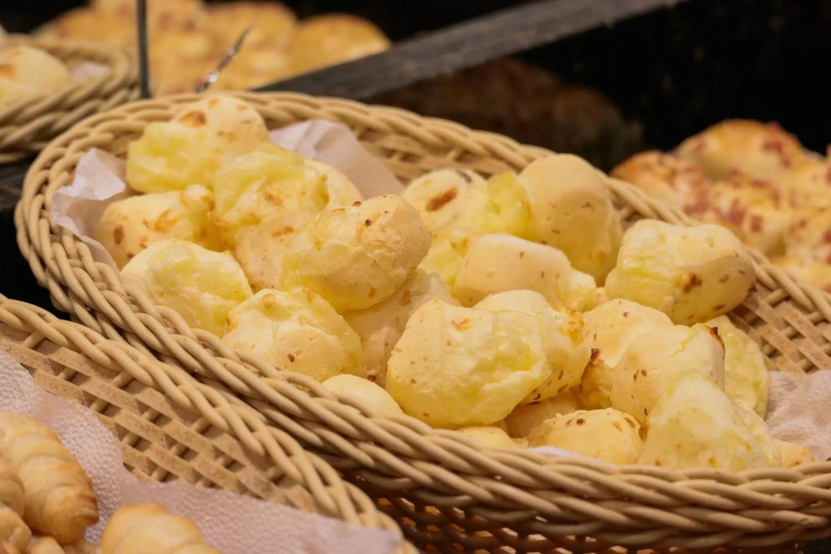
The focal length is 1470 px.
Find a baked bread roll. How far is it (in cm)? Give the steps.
Position in the image: (744, 149)
Edges: (679, 148), (803, 151)
Span in the image = √((803 − 679)² + (151 − 148)²) = 124 px
Real span ≈ 6.7 cm
Depth = focal length × real span / span in the image = 1470 × 6.7 / 124 = 79.4 cm
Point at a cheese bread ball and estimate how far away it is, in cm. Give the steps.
Position in the image: (464, 365)
Edges: (386, 377), (546, 352)
Span in the image = √((546 − 386)² + (377 − 352)²) = 162 px
Real span ≈ 5.4 cm
Depth = focal length × real span / span in the image = 1470 × 5.4 / 162 = 49.0 cm
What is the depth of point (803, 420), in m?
0.530
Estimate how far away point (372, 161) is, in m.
0.608
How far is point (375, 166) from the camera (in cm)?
60.8
